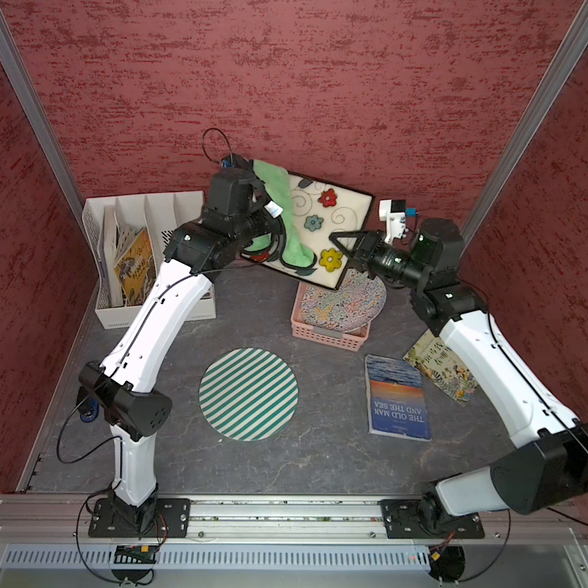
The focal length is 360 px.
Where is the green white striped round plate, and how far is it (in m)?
(246, 394), 0.929 m
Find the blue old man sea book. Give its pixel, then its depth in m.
(396, 387), 0.936 m
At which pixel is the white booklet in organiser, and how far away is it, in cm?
(109, 239), 94.8 cm
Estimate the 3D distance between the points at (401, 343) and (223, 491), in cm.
61.6
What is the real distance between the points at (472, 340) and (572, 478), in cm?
19.4
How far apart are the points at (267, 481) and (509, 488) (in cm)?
48.8
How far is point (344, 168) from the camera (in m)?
0.990
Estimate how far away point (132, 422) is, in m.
0.469
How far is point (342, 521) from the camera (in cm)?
77.0
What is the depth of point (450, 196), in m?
1.073
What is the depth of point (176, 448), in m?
0.847
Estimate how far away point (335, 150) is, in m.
0.950
